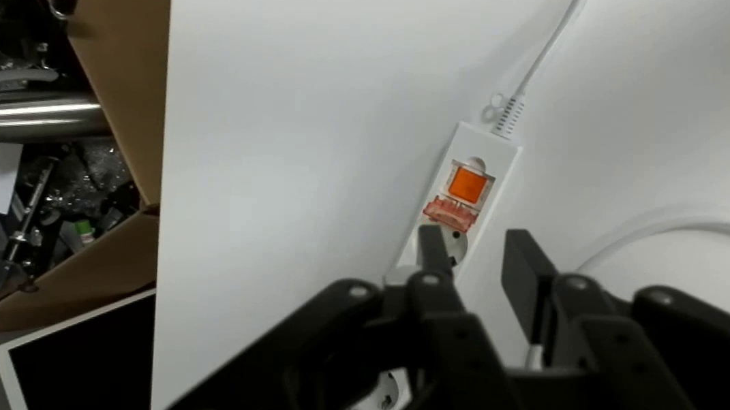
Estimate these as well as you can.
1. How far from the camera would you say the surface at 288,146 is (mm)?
430 millimeters from the camera.
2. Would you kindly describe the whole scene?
A black gripper reaches in from the bottom of the view, over a white surface where a white power strip with an orange switch and a white cable lies. On the left, an open cardboard box holds a jumble of metal and dark items, with a black panel edged in white below it.
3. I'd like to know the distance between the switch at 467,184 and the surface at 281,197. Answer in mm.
Just about 167 millimeters.
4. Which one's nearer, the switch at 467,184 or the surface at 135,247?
The switch at 467,184, it seems.
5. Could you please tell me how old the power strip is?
Can't tell from the photo.
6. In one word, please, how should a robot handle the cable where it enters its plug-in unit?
Gently
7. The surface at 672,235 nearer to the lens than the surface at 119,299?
yep
